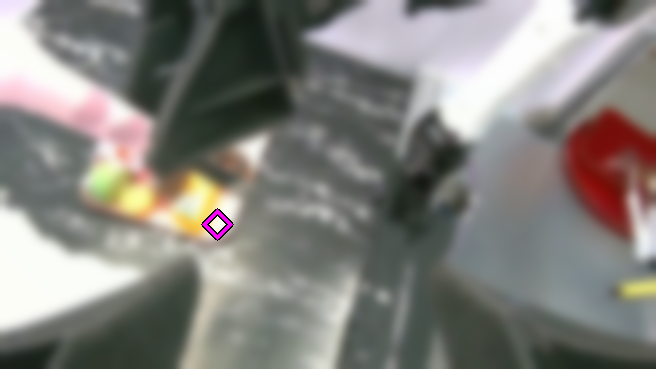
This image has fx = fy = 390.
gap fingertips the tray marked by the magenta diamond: 0.437 meters
